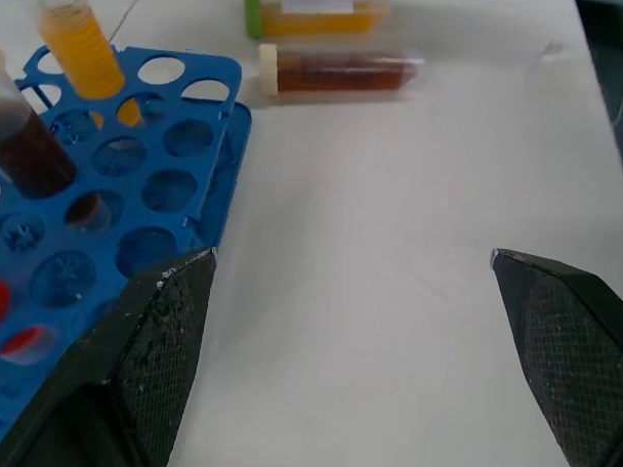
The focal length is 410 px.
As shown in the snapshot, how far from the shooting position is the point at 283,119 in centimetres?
28.7

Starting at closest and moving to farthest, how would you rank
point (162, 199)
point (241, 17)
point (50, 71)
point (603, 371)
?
point (603, 371) → point (162, 199) → point (50, 71) → point (241, 17)

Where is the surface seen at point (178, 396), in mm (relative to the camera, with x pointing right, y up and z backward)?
(-25, -31, -76)

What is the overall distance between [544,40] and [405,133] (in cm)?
17.4

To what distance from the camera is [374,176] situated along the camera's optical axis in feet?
0.860

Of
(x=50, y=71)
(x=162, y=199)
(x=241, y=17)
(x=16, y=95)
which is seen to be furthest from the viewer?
(x=241, y=17)

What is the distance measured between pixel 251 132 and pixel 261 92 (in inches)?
1.60

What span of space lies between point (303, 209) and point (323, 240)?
2.5 cm

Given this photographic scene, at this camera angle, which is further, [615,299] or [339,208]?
[339,208]

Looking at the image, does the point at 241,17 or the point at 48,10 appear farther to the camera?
the point at 241,17

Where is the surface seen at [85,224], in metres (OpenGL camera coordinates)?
(-0.116, 0.005, -0.207)

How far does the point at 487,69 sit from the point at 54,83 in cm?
30.3

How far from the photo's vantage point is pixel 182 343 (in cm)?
7.9

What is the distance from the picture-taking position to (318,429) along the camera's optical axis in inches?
7.35

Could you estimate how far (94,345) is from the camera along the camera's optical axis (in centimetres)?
6.0

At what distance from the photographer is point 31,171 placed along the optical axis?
7.15 inches

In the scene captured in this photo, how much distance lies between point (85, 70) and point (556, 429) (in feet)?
0.836

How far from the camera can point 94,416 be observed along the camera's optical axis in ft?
0.185

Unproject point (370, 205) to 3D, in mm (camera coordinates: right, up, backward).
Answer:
(37, 18, -251)

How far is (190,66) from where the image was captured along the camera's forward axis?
0.807ft

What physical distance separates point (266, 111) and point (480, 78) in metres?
0.168

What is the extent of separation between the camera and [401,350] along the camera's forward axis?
0.673 feet

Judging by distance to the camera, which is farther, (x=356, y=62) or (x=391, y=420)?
(x=356, y=62)
